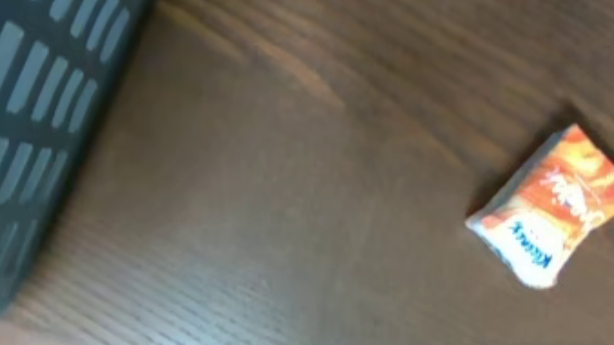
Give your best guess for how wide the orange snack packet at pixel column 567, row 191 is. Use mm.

47 mm

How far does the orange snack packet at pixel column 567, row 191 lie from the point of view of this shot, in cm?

29.8 cm

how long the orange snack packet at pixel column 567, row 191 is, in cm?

7.4 cm

